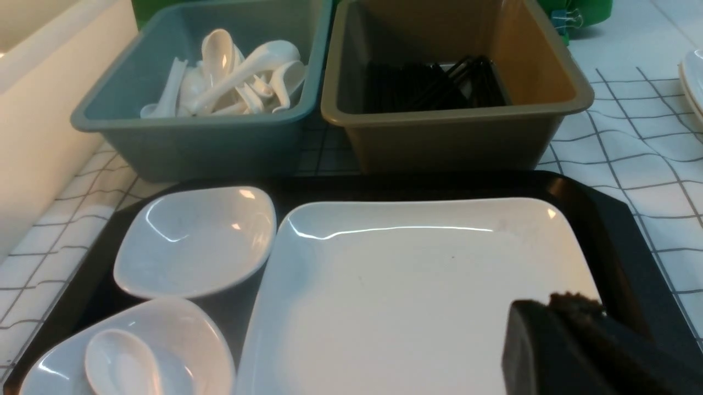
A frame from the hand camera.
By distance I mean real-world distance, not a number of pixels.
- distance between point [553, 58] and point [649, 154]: 138 mm.
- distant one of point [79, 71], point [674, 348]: Point [79, 71].
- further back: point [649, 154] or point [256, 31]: Point [256, 31].
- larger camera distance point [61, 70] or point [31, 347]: Point [61, 70].
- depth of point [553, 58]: 491 mm.
